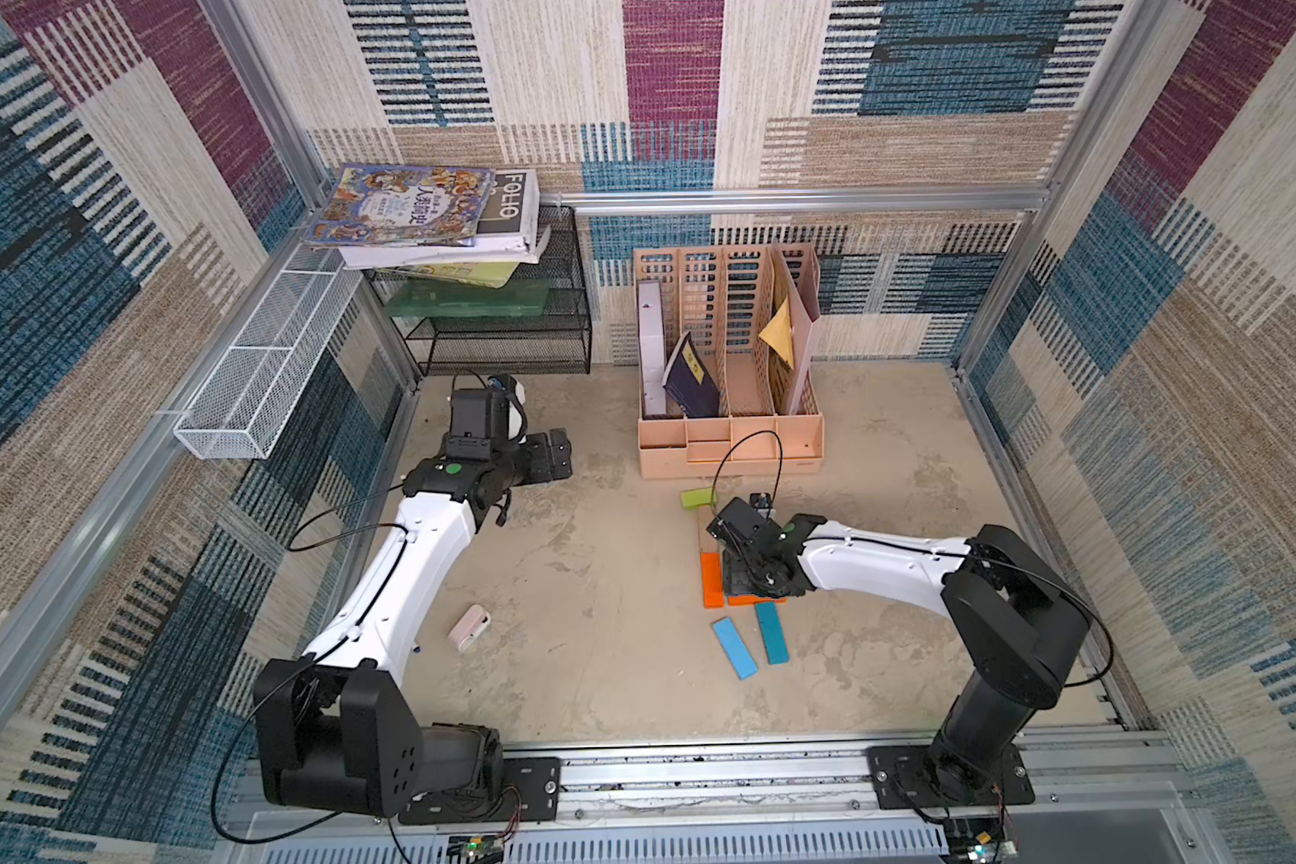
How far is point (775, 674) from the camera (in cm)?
84.4
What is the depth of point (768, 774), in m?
0.762
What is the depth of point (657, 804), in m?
0.741
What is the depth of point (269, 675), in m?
0.410
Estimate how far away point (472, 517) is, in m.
0.570
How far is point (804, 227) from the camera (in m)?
1.028
